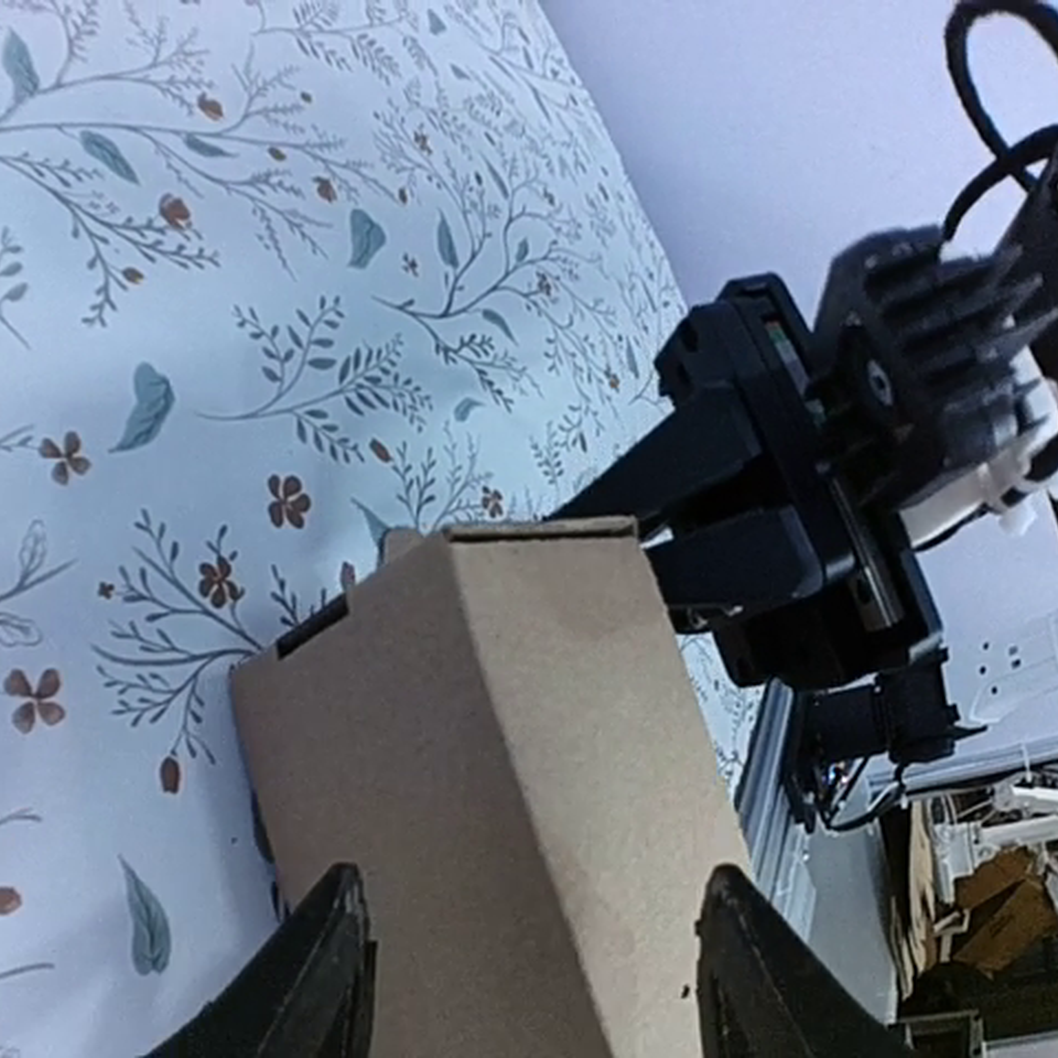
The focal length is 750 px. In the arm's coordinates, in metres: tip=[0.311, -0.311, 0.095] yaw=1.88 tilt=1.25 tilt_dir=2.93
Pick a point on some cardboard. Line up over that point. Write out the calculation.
Cardboard: at (483, 732)
Where the gripper would land: (170, 881)
Error right in the picture ~ 0.000 m
Error up in the picture ~ 0.026 m
Picture right, in the arm's axes = (cos(yaw), sin(yaw)) = (cos(1.88), sin(1.88)) = (-0.304, 0.953)
Picture up, in the arm's axes = (-sin(yaw), cos(yaw)) = (-0.953, -0.304)
Move = error right * picture right + error up * picture up = 0.000 * (-0.304, 0.953) + 0.026 * (-0.953, -0.304) = (-0.025, -0.008) m
Target = tip + move = (0.311, -0.311) + (-0.025, -0.008) = (0.286, -0.319) m
Length of the move = sqrt((-0.025)**2 + (-0.008)**2) = 0.026 m
Lined up before moving (within 0.02 m)? 0.026 >= 0.02, so no
